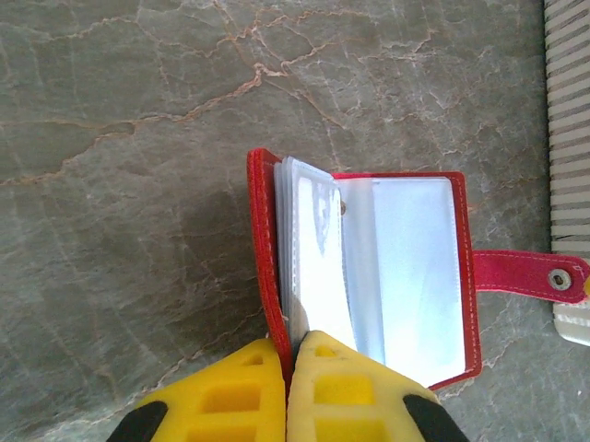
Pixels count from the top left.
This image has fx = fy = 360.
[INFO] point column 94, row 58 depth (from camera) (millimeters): 117
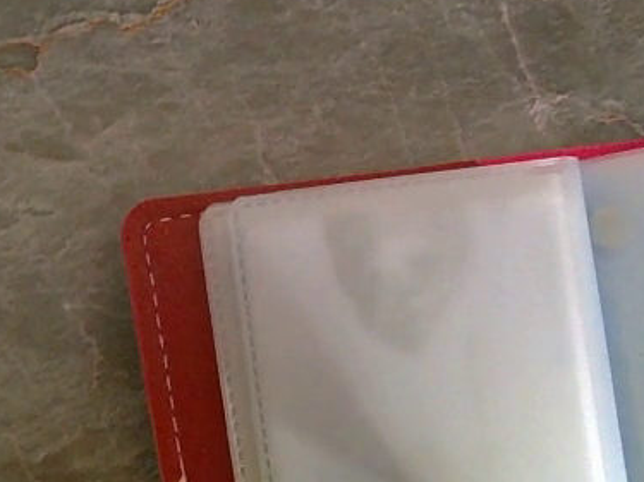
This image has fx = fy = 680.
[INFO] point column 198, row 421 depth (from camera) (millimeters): 94
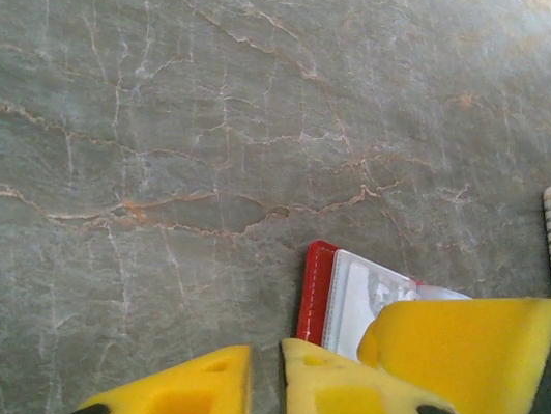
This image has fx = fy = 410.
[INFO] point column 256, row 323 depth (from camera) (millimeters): 160
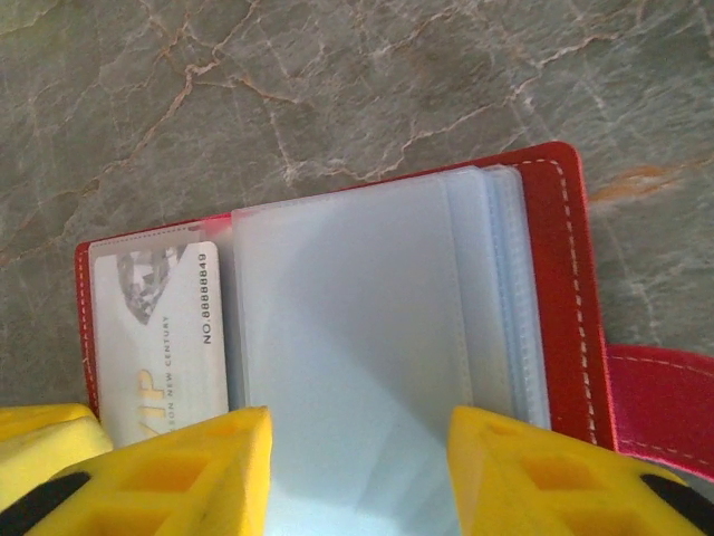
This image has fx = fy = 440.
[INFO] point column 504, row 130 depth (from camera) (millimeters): 98
